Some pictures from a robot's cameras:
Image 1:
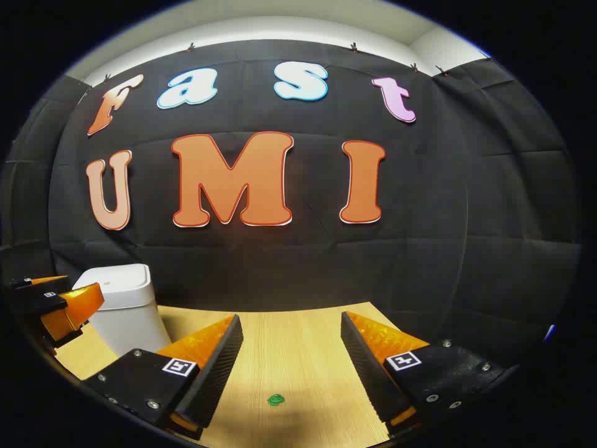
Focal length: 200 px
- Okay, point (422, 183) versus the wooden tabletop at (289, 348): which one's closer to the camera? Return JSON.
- {"estimate": "wooden tabletop at (289, 348)"}
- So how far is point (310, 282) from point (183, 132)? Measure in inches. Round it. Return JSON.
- {"estimate_in": 27}
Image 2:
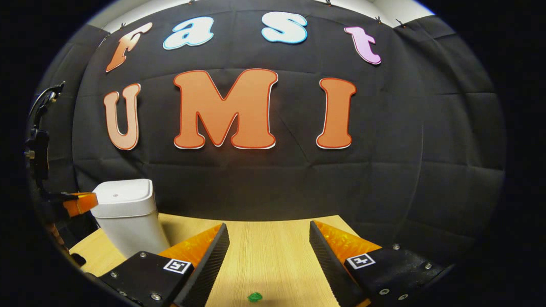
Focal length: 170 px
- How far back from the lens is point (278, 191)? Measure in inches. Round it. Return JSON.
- {"estimate_in": 23}
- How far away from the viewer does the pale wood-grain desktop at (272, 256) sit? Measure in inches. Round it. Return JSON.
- {"estimate_in": 16}
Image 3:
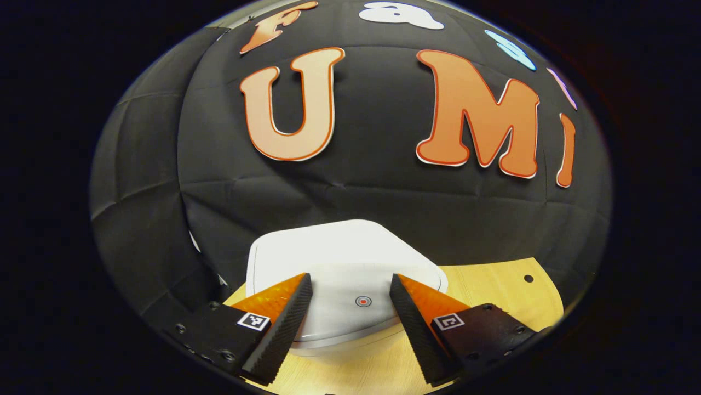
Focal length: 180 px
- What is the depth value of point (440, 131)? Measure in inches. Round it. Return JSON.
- {"estimate_in": 14}
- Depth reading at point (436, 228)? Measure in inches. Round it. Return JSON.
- {"estimate_in": 19}
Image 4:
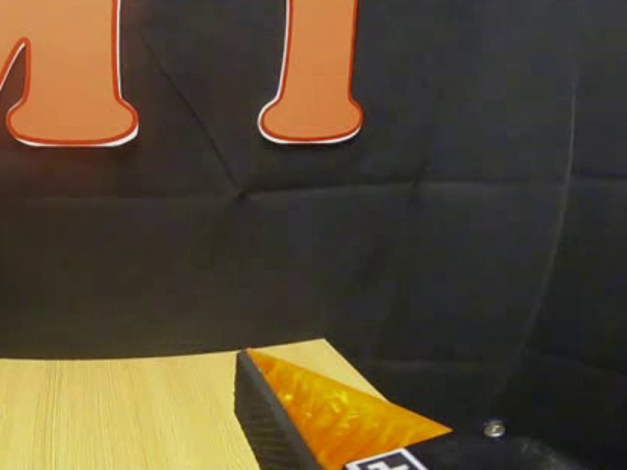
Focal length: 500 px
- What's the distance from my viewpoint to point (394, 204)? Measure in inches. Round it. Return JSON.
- {"estimate_in": 30}
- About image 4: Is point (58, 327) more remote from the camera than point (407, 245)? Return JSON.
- {"estimate": false}
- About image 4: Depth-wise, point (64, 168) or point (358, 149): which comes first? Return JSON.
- {"estimate": "point (64, 168)"}
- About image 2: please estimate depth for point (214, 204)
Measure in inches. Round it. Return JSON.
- {"estimate_in": 23}
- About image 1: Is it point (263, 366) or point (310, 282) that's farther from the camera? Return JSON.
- {"estimate": "point (310, 282)"}
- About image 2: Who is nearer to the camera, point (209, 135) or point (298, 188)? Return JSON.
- {"estimate": "point (209, 135)"}
